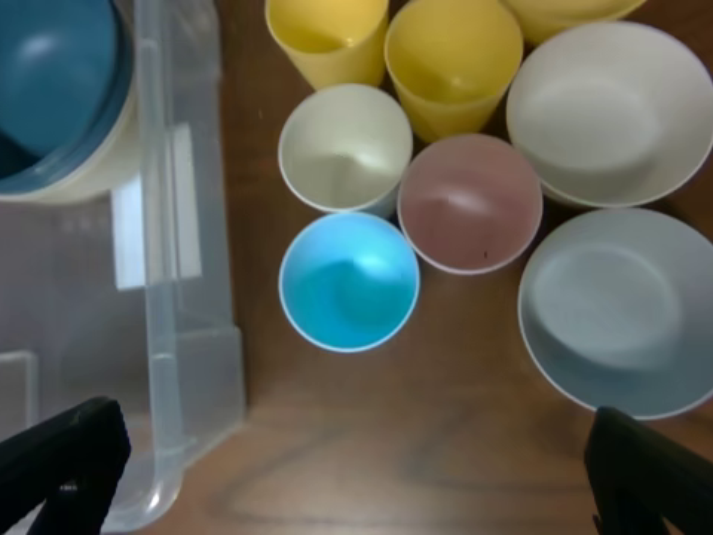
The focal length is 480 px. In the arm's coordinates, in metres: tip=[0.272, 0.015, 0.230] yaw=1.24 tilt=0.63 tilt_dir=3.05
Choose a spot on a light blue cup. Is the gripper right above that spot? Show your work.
Light blue cup: at (348, 283)
Going straight down, the gripper lands at: (410, 379)
Error right in the image ≈ -0.042 m
Error up in the image ≈ 0.066 m
Image right, in the arm's axes = (cos(yaw), sin(yaw)) = (cos(1.24), sin(1.24)) = (0.325, 0.946)
Image up, in the arm's axes = (-sin(yaw), cos(yaw)) = (-0.946, 0.325)
Move = error right × image right + error up × image up = -0.042 × (0.325, 0.946) + 0.066 × (-0.946, 0.325) = (-0.076, -0.018) m
Goal = tip + move = (0.272, 0.015) + (-0.076, -0.018) = (0.196, -0.003) m
Distance to move = √((-0.076)² + (-0.018)²) = 0.078 m
Lined up (within 0.02 m)? 0.078 ≥ 0.02, so no
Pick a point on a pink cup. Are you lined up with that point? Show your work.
Pink cup: at (470, 190)
Going straight down, the gripper lands at: (410, 379)
Error right in the image ≈ 0.044 m
Error up in the image ≈ 0.125 m
Image right, in the arm's axes = (cos(yaw), sin(yaw)) = (cos(1.24), sin(1.24)) = (0.325, 0.946)
Image up, in the arm's axes = (-sin(yaw), cos(yaw)) = (-0.946, 0.325)
Move = error right × image right + error up × image up = 0.044 × (0.325, 0.946) + 0.125 × (-0.946, 0.325) = (-0.104, 0.082) m
Goal = tip + move = (0.272, 0.015) + (-0.104, 0.082) = (0.168, 0.097) m
Distance to move = √((-0.104)² + 0.082²) = 0.132 m
Lined up (within 0.02 m)? 0.132 ≥ 0.02, so no
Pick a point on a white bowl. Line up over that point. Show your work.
White bowl: at (632, 306)
Going straight down, the gripper lands at: (410, 379)
Error right in the image ≈ 0.143 m
Error up in the image ≈ 0.047 m
Image right, in the arm's axes = (cos(yaw), sin(yaw)) = (cos(1.24), sin(1.24)) = (0.325, 0.946)
Image up, in the arm's axes = (-sin(yaw), cos(yaw)) = (-0.946, 0.325)
Move = error right × image right + error up × image up = 0.143 × (0.325, 0.946) + 0.047 × (-0.946, 0.325) = (0.002, 0.151) m
Goal = tip + move = (0.272, 0.015) + (0.002, 0.151) = (0.274, 0.166) m
Distance to move = √(0.002² + 0.151²) = 0.151 m
Lined up before moving (within 0.02 m)? 0.151 ≥ 0.02, so no
